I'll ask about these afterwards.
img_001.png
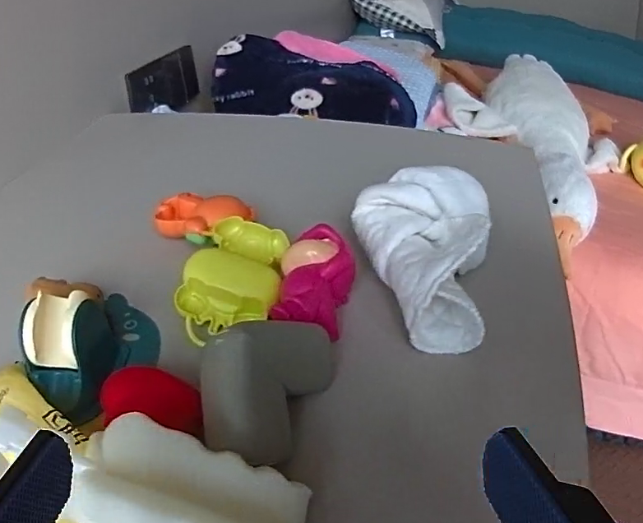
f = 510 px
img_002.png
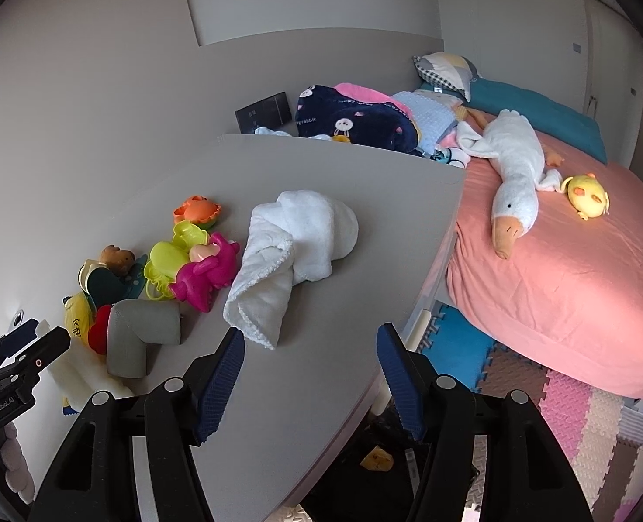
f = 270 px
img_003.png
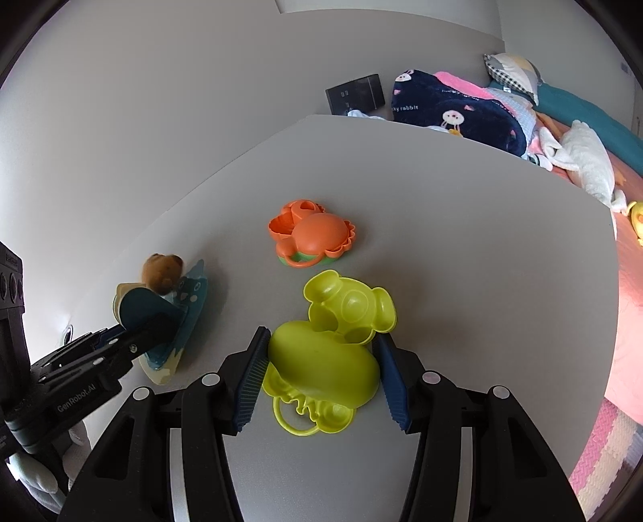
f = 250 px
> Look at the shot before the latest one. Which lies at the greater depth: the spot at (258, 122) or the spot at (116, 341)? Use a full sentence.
Between the spot at (258, 122) and the spot at (116, 341), the object deeper in the scene is the spot at (258, 122).
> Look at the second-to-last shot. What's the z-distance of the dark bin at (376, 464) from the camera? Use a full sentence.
The dark bin at (376, 464) is at a depth of 0.598 meters.
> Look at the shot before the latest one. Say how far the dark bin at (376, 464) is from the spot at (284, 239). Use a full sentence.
The estimated distance from the spot at (284, 239) to the dark bin at (376, 464) is 0.752 meters.
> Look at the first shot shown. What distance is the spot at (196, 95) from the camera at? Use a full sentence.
The distance between the lens and the spot at (196, 95) is 0.768 meters.
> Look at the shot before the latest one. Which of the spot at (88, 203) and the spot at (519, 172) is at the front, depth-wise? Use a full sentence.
From the camera's viewpoint, the closer of the spot at (88, 203) and the spot at (519, 172) is the spot at (88, 203).
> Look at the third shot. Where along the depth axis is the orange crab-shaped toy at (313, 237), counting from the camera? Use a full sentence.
The depth of the orange crab-shaped toy at (313, 237) is 0.150 meters.
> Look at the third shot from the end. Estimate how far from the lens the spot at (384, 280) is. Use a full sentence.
Seen from the camera, the spot at (384, 280) lies at a depth of 0.277 meters.
